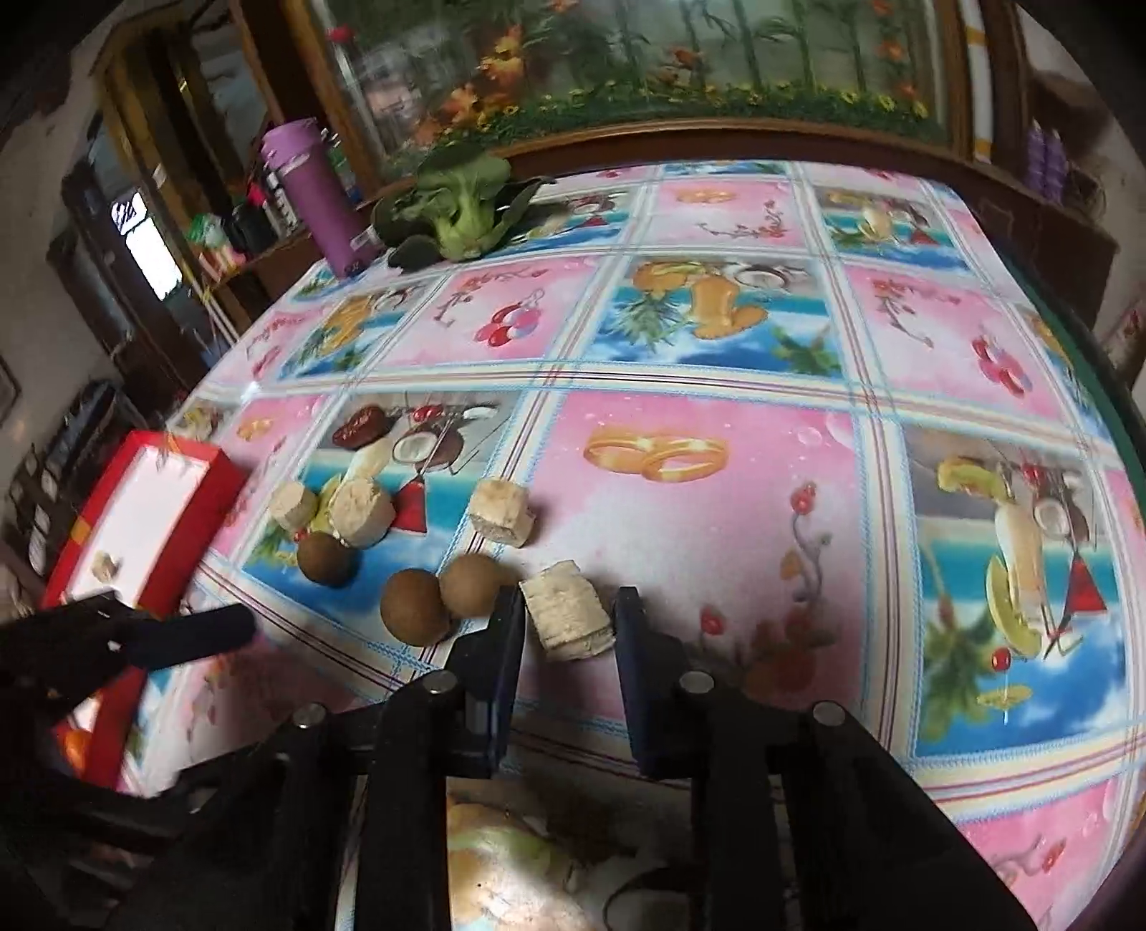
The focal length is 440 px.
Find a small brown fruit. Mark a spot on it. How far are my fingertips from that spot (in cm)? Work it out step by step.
Where the fingertips would meet: at (571, 606), depth ≈ 12.9 cm
Small brown fruit: at (471, 580), depth ≈ 12.1 cm
Ahead = object depth − fingertip depth = 12.1 − 12.9 = -0.8 cm
Right of the fingertips ≈ -2.8 cm
Down from the fingertips ≈ -0.9 cm
Total distance = √(ahead² + right² + down²) = √((-0.8)² + (-2.8)² + (-0.9)²) = 3.0 cm
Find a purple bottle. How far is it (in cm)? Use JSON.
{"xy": [344, 228], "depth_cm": 38.5}
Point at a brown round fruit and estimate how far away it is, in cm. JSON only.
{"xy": [412, 609], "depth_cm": 12.0}
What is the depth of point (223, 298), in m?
1.41
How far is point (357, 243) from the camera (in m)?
0.41
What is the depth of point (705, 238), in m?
0.26
